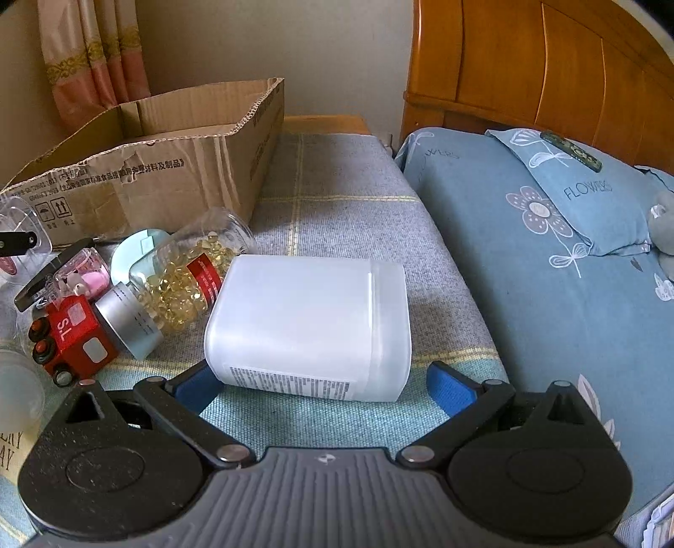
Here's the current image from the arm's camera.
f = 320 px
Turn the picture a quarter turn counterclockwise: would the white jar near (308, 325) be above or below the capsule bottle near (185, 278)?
above

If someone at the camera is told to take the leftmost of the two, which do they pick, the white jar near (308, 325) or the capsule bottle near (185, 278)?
the capsule bottle

